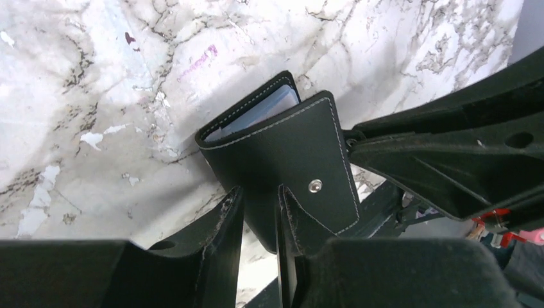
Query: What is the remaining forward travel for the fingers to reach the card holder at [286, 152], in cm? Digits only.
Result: 1.7
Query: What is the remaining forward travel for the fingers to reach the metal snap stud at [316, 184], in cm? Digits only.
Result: 1.3
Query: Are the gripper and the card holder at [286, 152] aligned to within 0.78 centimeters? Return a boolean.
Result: false
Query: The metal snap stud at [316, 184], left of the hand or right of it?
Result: right
